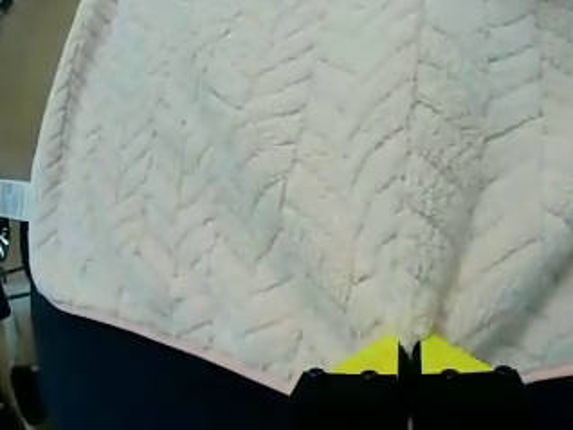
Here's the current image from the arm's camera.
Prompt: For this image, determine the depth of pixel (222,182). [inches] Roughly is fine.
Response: 7 in.

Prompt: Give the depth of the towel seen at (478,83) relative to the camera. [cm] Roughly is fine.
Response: 11 cm.

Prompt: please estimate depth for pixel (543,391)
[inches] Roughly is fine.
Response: 4 in.

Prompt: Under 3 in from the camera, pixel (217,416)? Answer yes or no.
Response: No.

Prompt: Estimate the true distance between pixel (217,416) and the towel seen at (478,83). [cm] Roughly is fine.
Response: 16 cm.

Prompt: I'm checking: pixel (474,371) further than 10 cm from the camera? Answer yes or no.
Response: No.

